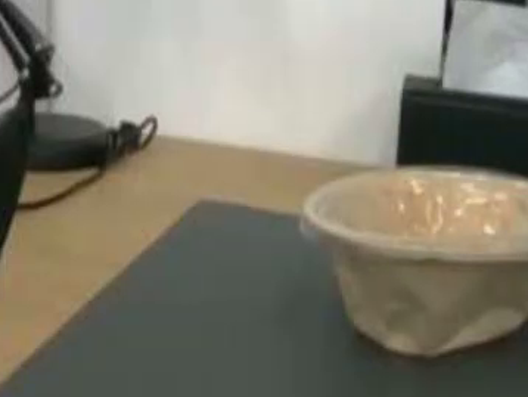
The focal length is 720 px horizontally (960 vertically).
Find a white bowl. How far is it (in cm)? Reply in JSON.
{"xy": [447, 256], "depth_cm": 40.9}
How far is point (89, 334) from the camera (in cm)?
46.7
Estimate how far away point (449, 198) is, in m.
0.545
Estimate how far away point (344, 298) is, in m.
0.482
